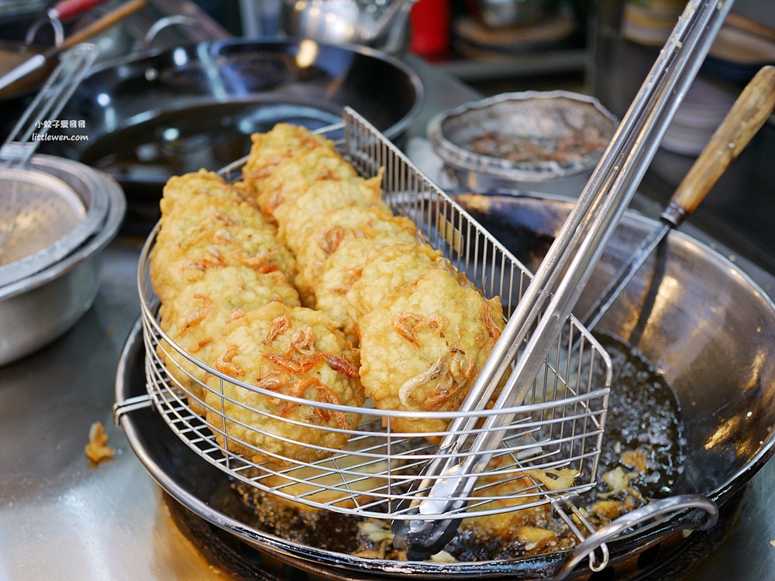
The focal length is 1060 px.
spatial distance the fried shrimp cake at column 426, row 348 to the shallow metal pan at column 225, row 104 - 61.5 centimeters
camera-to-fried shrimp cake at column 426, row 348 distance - 67.9 centimeters
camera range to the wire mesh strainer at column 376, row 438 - 77.0 centimeters
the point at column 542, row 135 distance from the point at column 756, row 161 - 25.3 centimeters
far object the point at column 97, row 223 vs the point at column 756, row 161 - The point at column 756, row 161
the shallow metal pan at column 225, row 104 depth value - 120.1 centimeters
